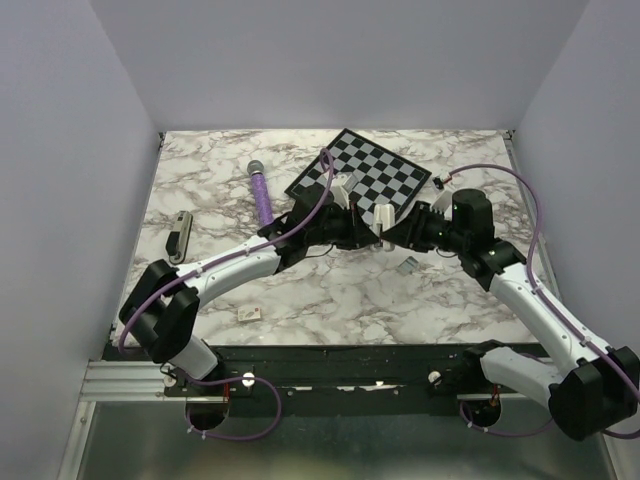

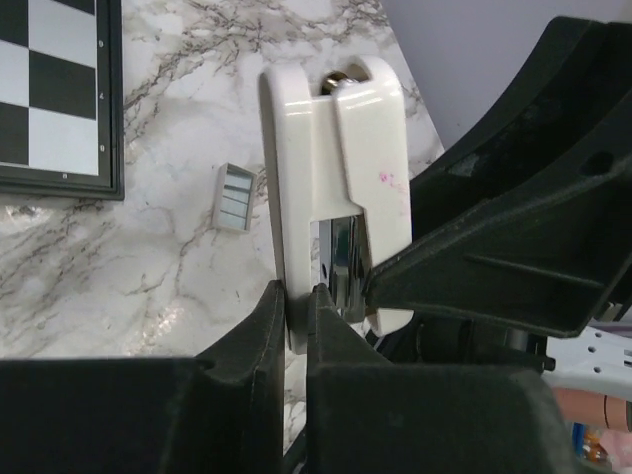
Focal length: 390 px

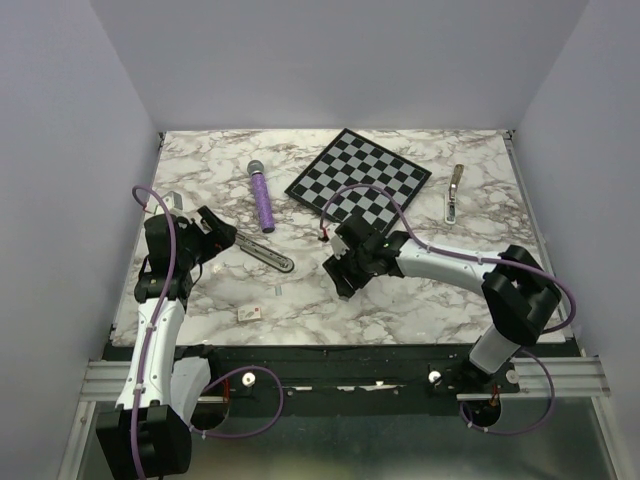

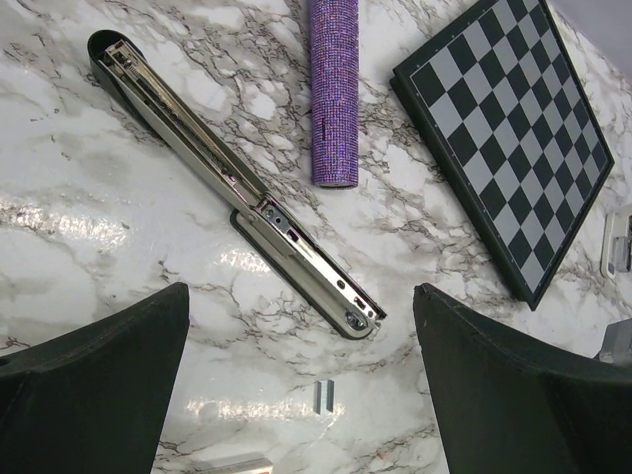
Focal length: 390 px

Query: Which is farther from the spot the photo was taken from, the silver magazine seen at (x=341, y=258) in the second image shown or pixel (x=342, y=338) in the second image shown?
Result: The silver magazine seen at (x=341, y=258) in the second image shown.
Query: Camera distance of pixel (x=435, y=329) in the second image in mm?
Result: 463 mm, roughly.
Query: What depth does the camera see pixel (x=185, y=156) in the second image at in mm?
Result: It's about 312 mm away.
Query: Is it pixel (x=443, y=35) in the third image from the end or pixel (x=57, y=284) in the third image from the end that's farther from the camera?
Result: Farther: pixel (x=443, y=35) in the third image from the end
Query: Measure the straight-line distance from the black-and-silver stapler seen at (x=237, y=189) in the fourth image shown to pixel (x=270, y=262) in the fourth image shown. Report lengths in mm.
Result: roughly 65 mm
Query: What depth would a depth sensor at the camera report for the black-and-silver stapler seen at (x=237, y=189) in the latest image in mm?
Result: I'd estimate 274 mm.
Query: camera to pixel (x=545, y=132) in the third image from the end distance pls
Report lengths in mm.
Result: Pixel (x=545, y=132) in the third image from the end sits about 152 mm away.
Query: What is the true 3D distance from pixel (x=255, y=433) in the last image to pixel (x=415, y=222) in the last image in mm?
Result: 240 mm
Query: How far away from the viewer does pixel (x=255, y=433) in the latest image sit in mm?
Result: It's about 291 mm away.
